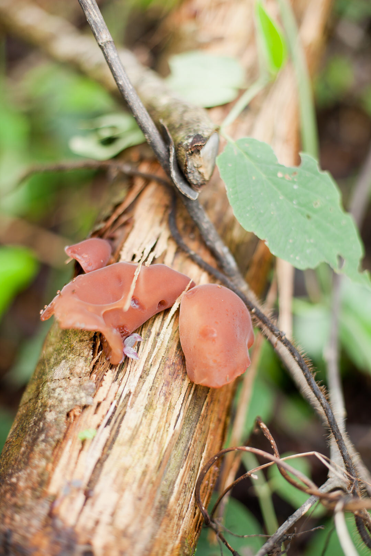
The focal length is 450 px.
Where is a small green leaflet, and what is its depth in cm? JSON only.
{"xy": [205, 78], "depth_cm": 24.5}
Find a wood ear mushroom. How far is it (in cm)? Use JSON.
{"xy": [111, 300], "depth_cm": 16.2}
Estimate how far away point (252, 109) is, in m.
0.258
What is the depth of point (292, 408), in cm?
31.5
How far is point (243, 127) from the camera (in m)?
0.249
